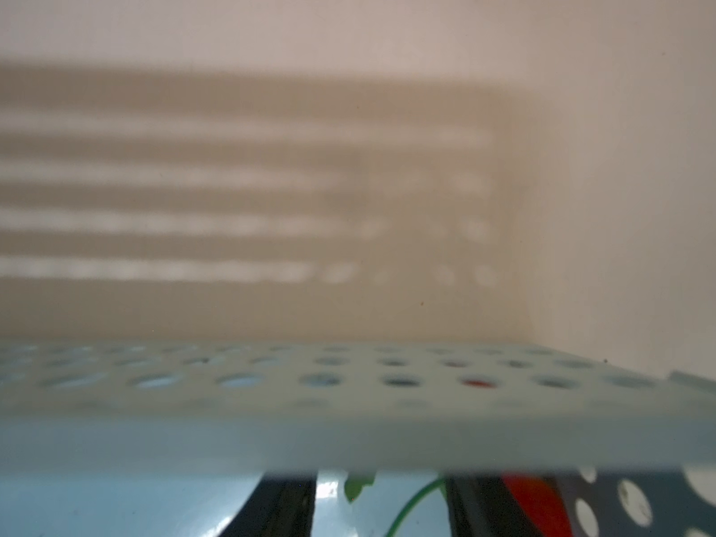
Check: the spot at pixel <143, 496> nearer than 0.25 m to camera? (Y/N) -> Y
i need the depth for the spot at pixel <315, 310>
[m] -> 0.112
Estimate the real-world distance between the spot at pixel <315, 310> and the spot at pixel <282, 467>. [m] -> 0.068
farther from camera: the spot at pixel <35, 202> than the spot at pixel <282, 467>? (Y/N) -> Y
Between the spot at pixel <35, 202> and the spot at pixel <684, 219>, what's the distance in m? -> 0.254
